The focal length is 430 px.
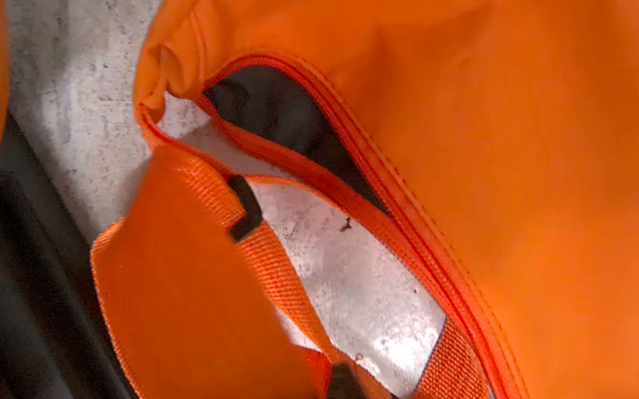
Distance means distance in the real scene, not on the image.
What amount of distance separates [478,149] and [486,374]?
0.074 metres

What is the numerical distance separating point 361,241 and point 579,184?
3.15 inches

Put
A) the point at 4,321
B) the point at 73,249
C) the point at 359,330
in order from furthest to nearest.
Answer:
1. the point at 359,330
2. the point at 73,249
3. the point at 4,321

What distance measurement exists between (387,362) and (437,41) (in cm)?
12.3

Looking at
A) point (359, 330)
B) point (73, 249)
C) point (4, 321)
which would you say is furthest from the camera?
point (359, 330)

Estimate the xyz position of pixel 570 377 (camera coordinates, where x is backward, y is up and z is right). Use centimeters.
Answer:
(-17.3, -5.5, 8.4)

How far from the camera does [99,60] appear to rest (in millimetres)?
180

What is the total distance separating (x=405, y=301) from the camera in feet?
0.649

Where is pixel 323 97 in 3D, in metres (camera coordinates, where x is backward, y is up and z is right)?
(-0.162, 0.036, 0.001)

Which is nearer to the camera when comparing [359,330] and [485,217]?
[485,217]

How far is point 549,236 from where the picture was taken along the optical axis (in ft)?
0.550

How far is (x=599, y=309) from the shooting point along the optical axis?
172mm

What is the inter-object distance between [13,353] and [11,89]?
0.350 ft

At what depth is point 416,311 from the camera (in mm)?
198

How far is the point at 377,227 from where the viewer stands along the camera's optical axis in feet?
0.534

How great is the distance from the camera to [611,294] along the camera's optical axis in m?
0.172

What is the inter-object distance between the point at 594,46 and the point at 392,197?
0.276ft

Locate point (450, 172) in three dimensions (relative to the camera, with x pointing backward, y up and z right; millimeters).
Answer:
(-160, 10, 45)

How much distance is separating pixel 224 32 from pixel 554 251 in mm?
137

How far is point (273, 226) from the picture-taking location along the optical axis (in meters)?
0.187

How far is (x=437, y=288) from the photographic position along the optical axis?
0.163 metres

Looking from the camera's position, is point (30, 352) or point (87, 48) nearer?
point (30, 352)
